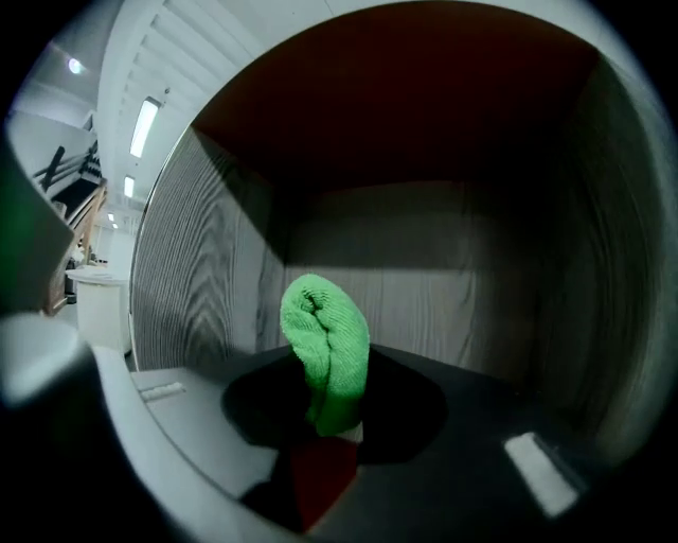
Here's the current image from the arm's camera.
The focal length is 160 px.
Q: How far does the spot at pixel (429, 247) lie from the point of view of this shot? Roughly is fine.
A: Approx. 118 mm.
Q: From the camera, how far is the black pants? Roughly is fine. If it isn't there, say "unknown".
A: unknown
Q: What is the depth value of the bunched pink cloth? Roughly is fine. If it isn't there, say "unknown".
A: unknown
Q: Give a pixel on a green cloth, and its distance along the optical axis in millimeters. If it isn't there, say "unknown".
A: (326, 347), 73 mm
